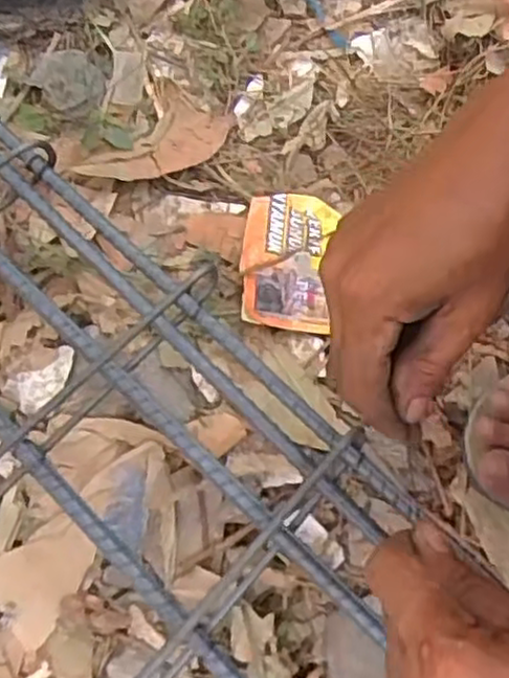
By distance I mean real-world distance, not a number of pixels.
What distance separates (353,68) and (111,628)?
0.473 metres

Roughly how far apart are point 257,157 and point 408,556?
40.1 cm

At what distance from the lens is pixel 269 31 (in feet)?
2.130

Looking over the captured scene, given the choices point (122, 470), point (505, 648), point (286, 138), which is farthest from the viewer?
point (286, 138)

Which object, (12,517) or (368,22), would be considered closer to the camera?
(12,517)

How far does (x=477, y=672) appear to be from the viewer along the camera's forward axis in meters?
0.282

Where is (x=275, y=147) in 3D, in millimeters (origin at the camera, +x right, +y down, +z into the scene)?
(19, -169, 629)

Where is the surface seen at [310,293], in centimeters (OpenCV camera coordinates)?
(4.6, -3.9, 59.5)

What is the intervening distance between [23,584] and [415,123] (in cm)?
45.4

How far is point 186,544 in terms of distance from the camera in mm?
567

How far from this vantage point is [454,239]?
29.6cm

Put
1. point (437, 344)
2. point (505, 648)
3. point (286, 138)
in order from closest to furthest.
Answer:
point (505, 648) → point (437, 344) → point (286, 138)

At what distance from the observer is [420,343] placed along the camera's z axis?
12.81 inches

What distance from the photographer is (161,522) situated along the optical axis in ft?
1.850

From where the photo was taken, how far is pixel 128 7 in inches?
25.54

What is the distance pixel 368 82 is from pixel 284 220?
15.2cm

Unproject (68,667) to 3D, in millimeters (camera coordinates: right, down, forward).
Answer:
(-118, 207, 552)

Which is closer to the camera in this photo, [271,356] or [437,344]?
[437,344]

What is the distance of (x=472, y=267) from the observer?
11.74 inches

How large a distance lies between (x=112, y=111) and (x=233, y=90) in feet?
0.350

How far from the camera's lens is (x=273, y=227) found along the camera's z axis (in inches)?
23.82

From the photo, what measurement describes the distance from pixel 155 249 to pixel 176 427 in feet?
0.599

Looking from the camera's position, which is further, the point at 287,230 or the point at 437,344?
the point at 287,230
